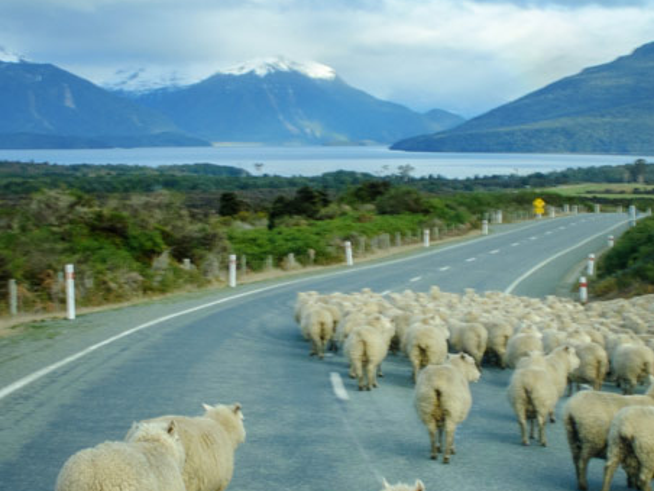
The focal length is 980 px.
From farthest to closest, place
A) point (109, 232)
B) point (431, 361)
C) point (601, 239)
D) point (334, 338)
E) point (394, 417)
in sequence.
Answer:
point (601, 239), point (109, 232), point (334, 338), point (431, 361), point (394, 417)

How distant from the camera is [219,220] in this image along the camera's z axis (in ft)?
188

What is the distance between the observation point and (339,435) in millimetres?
10623

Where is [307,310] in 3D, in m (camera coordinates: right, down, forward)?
(-0.36, 1.24, 18.59)

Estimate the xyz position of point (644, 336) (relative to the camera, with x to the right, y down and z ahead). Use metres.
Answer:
(5.51, 1.58, 16.81)

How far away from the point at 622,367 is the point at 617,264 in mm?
25908

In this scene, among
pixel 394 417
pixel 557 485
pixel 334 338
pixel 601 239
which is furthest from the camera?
pixel 601 239

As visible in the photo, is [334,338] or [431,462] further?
[334,338]

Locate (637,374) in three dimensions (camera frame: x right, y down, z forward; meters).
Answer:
(4.66, 1.93, 14.51)

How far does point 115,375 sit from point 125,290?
17.6 metres

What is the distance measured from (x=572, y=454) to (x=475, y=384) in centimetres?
573

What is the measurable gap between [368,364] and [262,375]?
175cm

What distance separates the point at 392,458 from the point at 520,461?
135 centimetres

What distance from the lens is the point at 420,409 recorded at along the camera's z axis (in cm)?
983

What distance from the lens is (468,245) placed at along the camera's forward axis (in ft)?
188

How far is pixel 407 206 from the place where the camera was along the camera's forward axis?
75.2 metres

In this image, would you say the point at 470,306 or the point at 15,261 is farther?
the point at 15,261

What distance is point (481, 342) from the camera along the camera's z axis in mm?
16362

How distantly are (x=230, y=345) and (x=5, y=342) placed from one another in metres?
4.44

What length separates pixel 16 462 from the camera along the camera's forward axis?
8.79 metres

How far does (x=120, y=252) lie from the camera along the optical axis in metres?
35.3

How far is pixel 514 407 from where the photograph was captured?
424 inches

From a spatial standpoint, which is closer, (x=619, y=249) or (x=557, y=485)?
(x=557, y=485)
